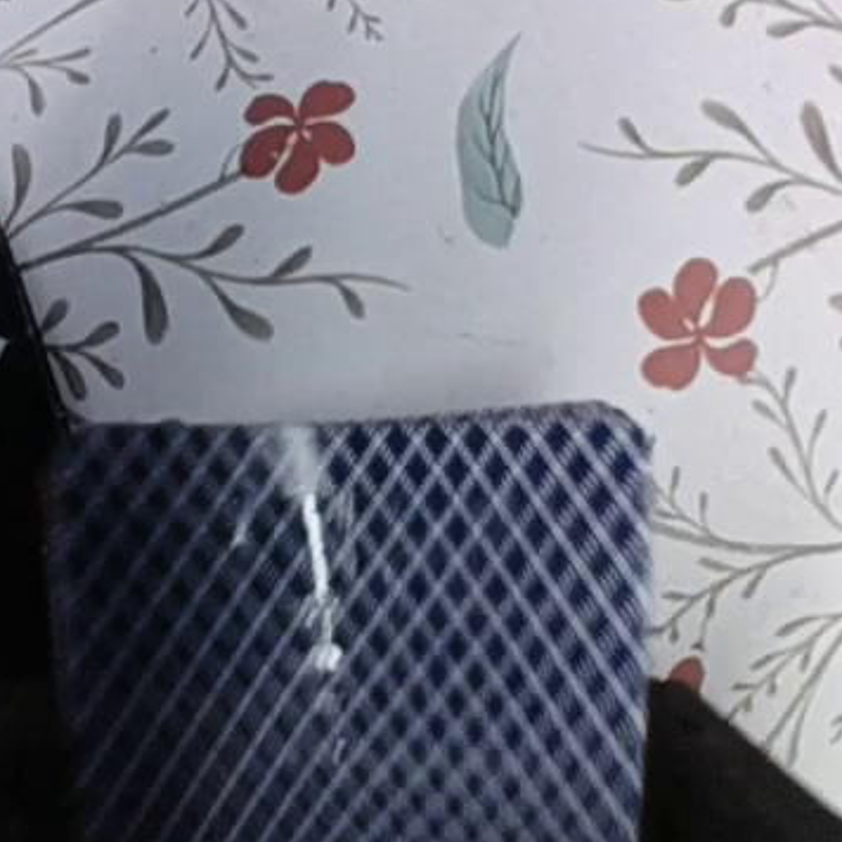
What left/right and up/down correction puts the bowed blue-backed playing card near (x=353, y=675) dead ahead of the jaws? 0.0 in right / 0.9 in up
